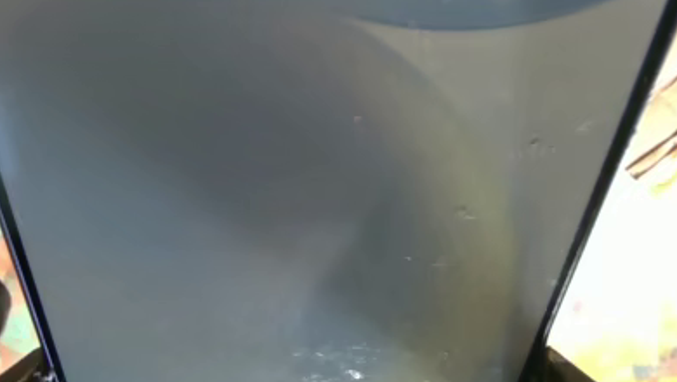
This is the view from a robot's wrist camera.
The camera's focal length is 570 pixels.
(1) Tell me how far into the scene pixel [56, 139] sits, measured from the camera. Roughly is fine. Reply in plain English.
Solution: Roughly 6 centimetres.
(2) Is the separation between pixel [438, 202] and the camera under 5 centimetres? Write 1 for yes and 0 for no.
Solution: 0
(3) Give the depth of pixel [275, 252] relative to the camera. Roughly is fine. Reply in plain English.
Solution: Pixel [275, 252] sits about 7 centimetres away.
